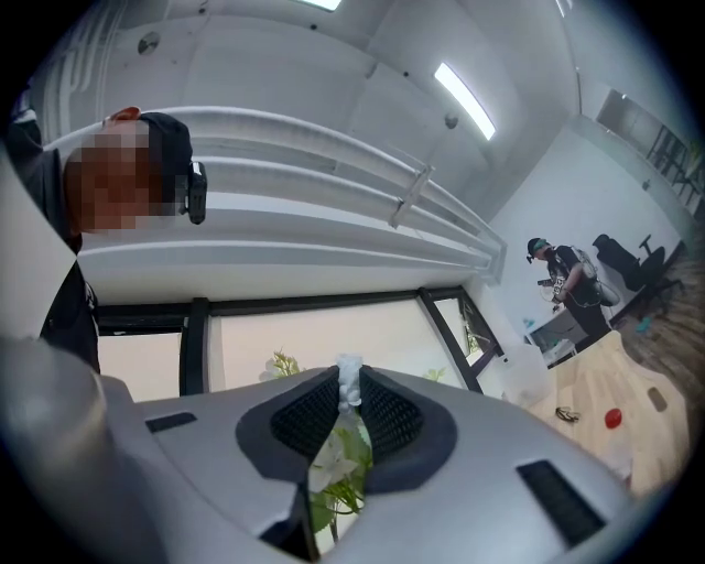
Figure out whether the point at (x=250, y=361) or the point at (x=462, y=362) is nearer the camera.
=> The point at (x=250, y=361)
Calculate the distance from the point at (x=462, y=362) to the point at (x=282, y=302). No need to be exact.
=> 1.42m
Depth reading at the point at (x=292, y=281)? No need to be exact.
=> 0.83m
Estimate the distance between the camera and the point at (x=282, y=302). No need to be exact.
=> 0.91m
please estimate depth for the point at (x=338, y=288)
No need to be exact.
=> 1.04m
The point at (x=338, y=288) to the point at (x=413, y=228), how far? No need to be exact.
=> 0.68m
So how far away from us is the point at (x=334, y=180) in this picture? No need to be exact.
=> 0.71m
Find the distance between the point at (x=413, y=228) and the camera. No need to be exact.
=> 1.12m
